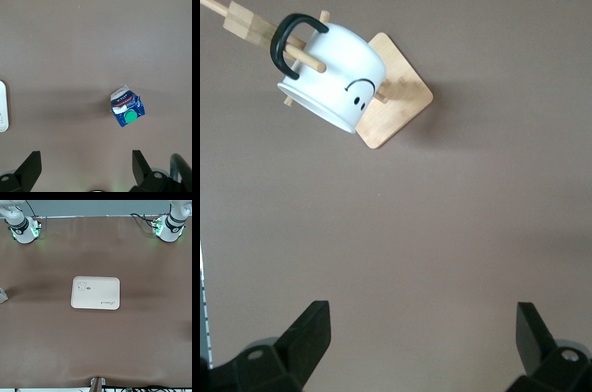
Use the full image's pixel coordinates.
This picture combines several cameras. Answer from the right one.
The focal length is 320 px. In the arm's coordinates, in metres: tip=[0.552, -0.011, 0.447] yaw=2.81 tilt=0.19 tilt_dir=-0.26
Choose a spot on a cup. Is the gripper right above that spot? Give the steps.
Cup: at (336, 74)
Where the gripper would land: (482, 207)
Error right in the picture: about -0.129 m
Error up in the picture: about 0.176 m
Picture right, in the arm's axes = (cos(yaw), sin(yaw)) = (cos(2.81), sin(2.81)) = (-0.946, 0.326)
Picture up, in the arm's axes = (-sin(yaw), cos(yaw)) = (-0.326, -0.946)
Move = error right * picture right + error up * picture up = -0.129 * (-0.946, 0.326) + 0.176 * (-0.326, -0.946) = (0.065, -0.209) m
Goal = tip + move = (0.552, -0.011) + (0.065, -0.209) = (0.617, -0.220) m
Length of the move = sqrt(0.065^2 + (-0.209)^2) = 0.219 m
Lined up (within 0.02 m)? 0.219 >= 0.02, so no
